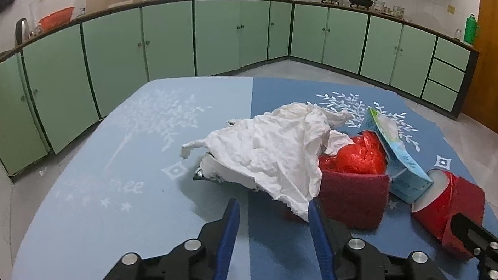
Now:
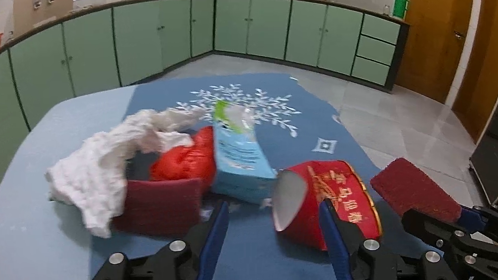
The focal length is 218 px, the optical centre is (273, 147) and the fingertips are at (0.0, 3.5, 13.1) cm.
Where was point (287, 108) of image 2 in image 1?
[405, 124]
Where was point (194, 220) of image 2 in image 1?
[379, 211]
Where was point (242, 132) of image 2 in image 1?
[394, 141]
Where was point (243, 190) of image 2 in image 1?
[410, 190]
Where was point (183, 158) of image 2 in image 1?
[365, 155]
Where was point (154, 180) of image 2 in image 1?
[341, 172]
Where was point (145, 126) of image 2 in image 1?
[327, 120]
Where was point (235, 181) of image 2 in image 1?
[411, 181]
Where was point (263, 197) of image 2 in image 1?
[417, 198]
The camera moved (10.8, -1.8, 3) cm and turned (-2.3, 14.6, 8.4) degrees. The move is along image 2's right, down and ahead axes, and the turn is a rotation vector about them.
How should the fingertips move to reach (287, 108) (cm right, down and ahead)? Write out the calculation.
Match in image 1: (405, 124)
Lens distortion: too large to triangulate
Depth by eye: about 33.4 cm
Right of the camera = (x - centre x) * depth / focal length = (287 - 273) * 33.4 / 218 = 2.1 cm
Down from the camera = (y - centre y) * depth / focal length = (108 - 147) * 33.4 / 218 = -6.0 cm
Offset = (right, down, depth) - fingertips = (2.1, -6.0, 33.4) - (0.0, 3.5, 13.1) = (2.1, -9.5, 20.3) cm
Between the fingers? no
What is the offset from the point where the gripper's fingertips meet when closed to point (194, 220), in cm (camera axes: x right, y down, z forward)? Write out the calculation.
Match in image 1: (379, 211)
Lens distortion: too large to triangulate
Depth by eye: about 14.6 cm
Right of the camera: about -5.9 cm
Down from the camera: about 5.3 cm
Offset = (right, down, depth) - fingertips = (-5.9, 5.3, 14.6) - (0.0, 3.5, 13.1) = (-5.9, 1.8, 1.5) cm
Between the fingers? no
